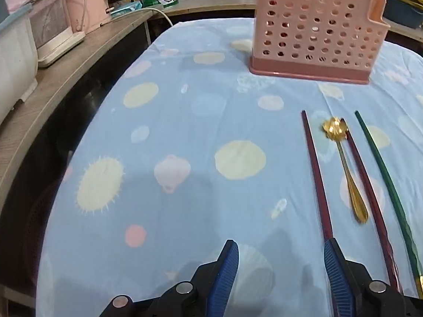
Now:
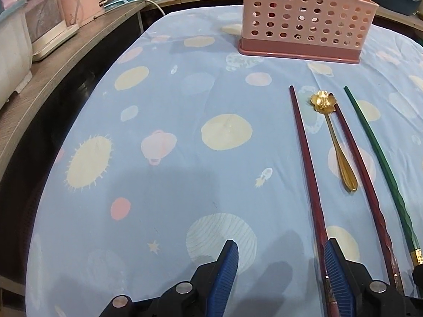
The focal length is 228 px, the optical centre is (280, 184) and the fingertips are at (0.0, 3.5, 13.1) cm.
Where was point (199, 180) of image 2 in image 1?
[212, 207]
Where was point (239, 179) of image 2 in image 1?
[253, 209]
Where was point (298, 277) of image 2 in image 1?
[310, 303]
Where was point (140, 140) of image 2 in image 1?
[152, 165]
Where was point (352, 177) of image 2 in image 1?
[363, 208]
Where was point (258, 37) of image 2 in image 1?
[269, 56]
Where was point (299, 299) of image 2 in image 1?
out of view
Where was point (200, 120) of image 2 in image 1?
[212, 146]
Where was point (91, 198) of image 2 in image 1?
[104, 223]
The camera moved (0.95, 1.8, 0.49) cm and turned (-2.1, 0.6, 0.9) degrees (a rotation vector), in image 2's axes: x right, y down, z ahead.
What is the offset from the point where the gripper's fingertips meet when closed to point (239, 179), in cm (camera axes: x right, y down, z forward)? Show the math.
In image 1: (253, 209)
Lens distortion: small
With the camera's turn undone = (253, 209) rotated by (2.1, -0.6, -0.9) degrees = (251, 201)
Disparity in y = 201 − 179 = 22 px
Pixels from centre = 201 − 184 = 17 px
Depth = (focal length × move down − pixels from centre × move ahead) ÷ disparity = (228 × 1.8 − 17 × 0.49) ÷ 22 = (410.4 − 8.33) ÷ 22 = 402.07 ÷ 22 = 18.3 cm
Right of the camera = (x − centre x) × depth ÷ focal length = (239 − 280) × 18.3 ÷ 228 = -3.3 cm
Down from the camera = (y − centre y) × depth ÷ focal length = (179 − 184) × 18.3 ÷ 228 = -0.4 cm
From the fingertips = (right, down, depth) − fingertips = (-3.3, -0.4, 18.3) − (0.0, 3.5, 13.1) = (-3.3, -3.9, 5.2) cm
Would the fingertips close on that exact spot? no
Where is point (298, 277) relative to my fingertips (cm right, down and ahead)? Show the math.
In image 1: (310, 303)
Lens distortion: too large to triangulate
Depth ≈ 14.1 cm
Right of the camera ≈ 1.2 cm
Down from the camera ≈ 6.1 cm
From the fingertips = (right, down, depth) − fingertips = (1.2, 6.1, 14.1) − (0.0, 3.5, 13.1) = (1.2, 2.6, 1.0) cm
Would the fingertips close on that exact spot? no
